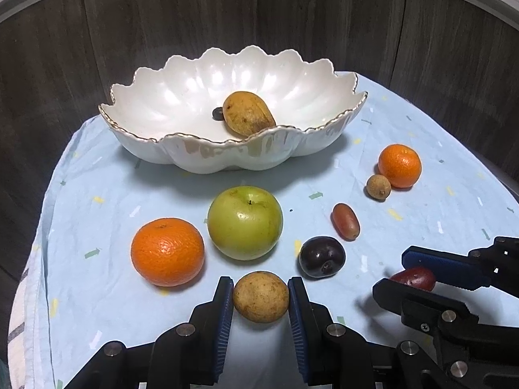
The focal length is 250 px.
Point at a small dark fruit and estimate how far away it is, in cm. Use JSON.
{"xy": [322, 257], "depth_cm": 14.3}
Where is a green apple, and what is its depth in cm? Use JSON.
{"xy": [244, 215], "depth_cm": 13.9}
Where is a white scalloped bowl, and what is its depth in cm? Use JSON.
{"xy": [159, 116], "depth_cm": 27.0}
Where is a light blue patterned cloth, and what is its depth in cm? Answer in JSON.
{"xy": [86, 297], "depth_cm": 13.7}
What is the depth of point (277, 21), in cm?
47.6
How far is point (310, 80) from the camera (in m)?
0.291
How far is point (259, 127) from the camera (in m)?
0.227
